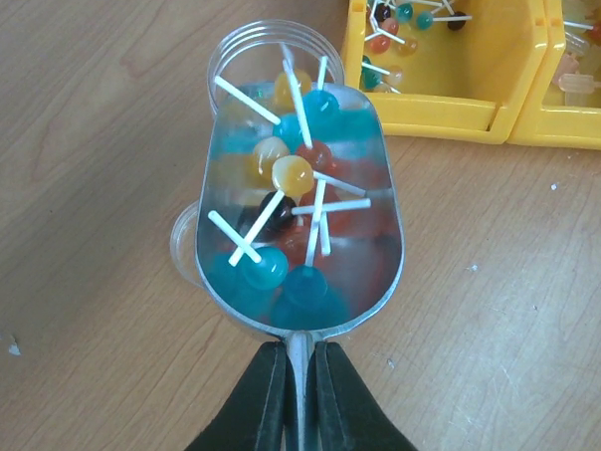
Of the spot at (x=154, y=18) and the spot at (x=331, y=183), the lower depth value goes to the spot at (x=331, y=183).
In the real scene, the spot at (x=277, y=121) and the spot at (x=154, y=18) are separated by 10 inches, point to point.
In this image, the depth of the spot at (x=135, y=296) is roughly 10 inches.
